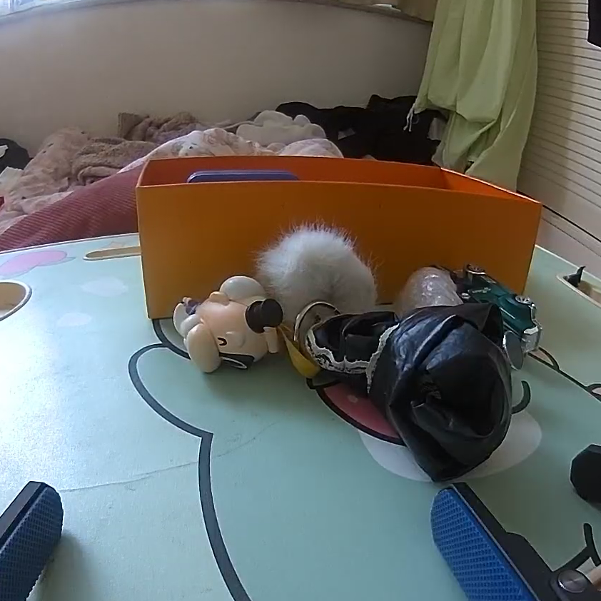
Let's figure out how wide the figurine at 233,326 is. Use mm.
39mm
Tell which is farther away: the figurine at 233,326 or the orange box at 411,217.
the orange box
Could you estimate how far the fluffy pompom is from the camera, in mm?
165mm
